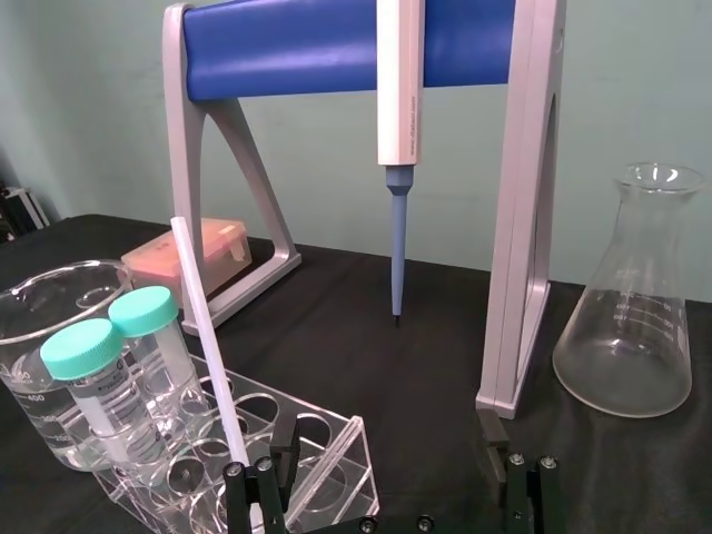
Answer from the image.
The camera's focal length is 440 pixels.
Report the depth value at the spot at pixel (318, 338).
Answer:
Maybe 39.9 cm.
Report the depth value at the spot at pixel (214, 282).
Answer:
Maybe 49.6 cm.
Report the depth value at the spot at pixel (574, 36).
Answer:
Maybe 50.9 cm.
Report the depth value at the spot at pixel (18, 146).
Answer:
Maybe 143.7 cm.
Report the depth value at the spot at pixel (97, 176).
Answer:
Maybe 128.0 cm.
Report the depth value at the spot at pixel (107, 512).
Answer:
Maybe 27.0 cm.
